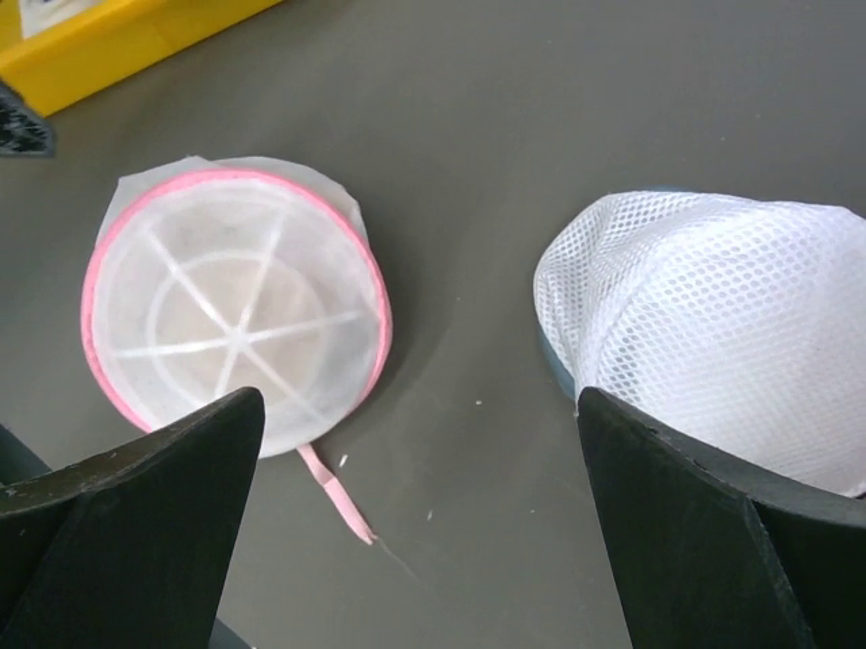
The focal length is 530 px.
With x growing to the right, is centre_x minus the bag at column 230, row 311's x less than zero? No
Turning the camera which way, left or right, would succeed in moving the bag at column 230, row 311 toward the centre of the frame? Left
